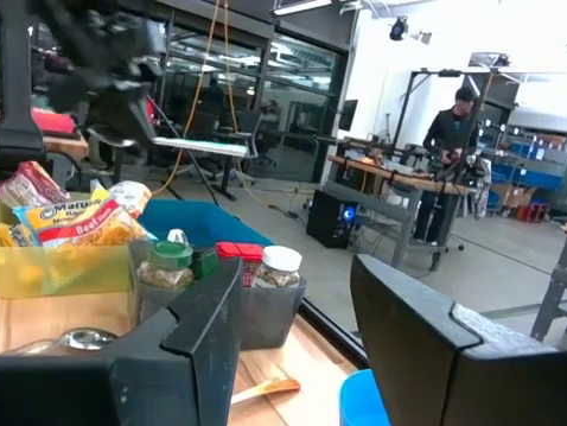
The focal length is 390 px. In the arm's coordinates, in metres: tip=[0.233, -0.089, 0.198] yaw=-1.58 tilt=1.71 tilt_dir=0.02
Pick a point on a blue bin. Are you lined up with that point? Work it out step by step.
Blue bin: pixel (361, 405)
Spot straight below the gripper: below the picture
Gap right in the picture ≈ 0.105 m
Gap up in the picture ≈ 0.197 m
Picture right, in the arm's axes = (cos(yaw), sin(yaw)) = (cos(-1.58), sin(-1.58)) = (-0.009, -1.000)
Picture up, in the arm's axes = (-sin(yaw), cos(yaw)) = (1.000, -0.009)
Move = gap right × picture right + gap up × picture up = 0.105 × (-0.009, -1.000) + 0.197 × (1.000, -0.009) = (0.196, -0.107) m
Target = tip + move = (0.233, -0.089) + (0.196, -0.107) = (0.429, -0.196) m
Length of the move = √(0.196² + (-0.107)²) = 0.223 m
Lined up (within 0.02 m)? 0.223 ≥ 0.02, so no
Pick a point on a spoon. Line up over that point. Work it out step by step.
Spoon: pixel (279, 385)
Spot straight below the gripper: below the picture
Gap right in the picture ≈ 0.034 m
Gap up in the picture ≈ 0.232 m
Picture right, in the arm's axes = (cos(yaw), sin(yaw)) = (cos(-1.58), sin(-1.58)) = (-0.009, -1.000)
Picture up, in the arm's axes = (-sin(yaw), cos(yaw)) = (1.000, -0.009)
Move = gap right × picture right + gap up × picture up = 0.034 × (-0.009, -1.000) + 0.232 × (1.000, -0.009) = (0.232, -0.036) m
Target = tip + move = (0.233, -0.089) + (0.232, -0.036) = (0.465, -0.125) m
Length of the move = √(0.232² + (-0.036)²) = 0.235 m
Lined up before the move (within 0.02 m)? 0.235 ≥ 0.02, so no
